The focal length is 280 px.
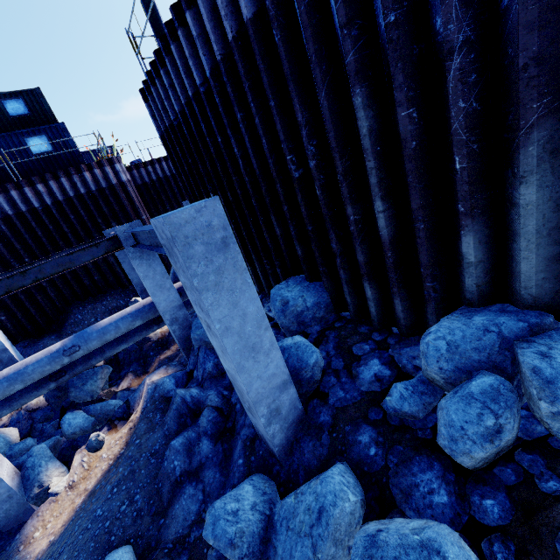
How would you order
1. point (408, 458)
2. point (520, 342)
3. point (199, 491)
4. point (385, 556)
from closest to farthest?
point (385, 556) → point (520, 342) → point (408, 458) → point (199, 491)

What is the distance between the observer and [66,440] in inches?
305

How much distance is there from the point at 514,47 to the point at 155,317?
10441 millimetres

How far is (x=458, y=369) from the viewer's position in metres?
2.85

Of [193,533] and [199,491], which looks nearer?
[193,533]

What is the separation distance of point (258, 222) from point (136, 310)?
5420mm

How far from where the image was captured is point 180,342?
7.90 m

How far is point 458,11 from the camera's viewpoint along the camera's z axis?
7.29 feet

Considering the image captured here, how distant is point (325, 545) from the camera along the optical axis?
2.51 metres

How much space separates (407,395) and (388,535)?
1.48 m

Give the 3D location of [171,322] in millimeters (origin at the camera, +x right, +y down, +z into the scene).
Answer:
(-2988, 1164, 7680)

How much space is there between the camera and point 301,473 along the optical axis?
144 inches

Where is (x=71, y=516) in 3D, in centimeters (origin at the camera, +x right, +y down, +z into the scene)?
(-405, 460, 544)

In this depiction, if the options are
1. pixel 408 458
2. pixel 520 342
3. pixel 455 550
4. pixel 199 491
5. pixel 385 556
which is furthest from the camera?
pixel 199 491

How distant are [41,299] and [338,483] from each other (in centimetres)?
1622

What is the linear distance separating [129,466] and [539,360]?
21.5 ft

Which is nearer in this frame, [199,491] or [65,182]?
[199,491]

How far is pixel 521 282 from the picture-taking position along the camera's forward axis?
9.05 feet

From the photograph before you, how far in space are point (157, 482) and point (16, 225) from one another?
14013 millimetres

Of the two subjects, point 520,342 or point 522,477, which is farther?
point 520,342

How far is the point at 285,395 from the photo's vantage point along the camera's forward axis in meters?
3.73

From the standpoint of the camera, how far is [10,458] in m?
7.64

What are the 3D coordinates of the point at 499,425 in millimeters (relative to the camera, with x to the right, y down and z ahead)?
(1873, 1245, 2393)
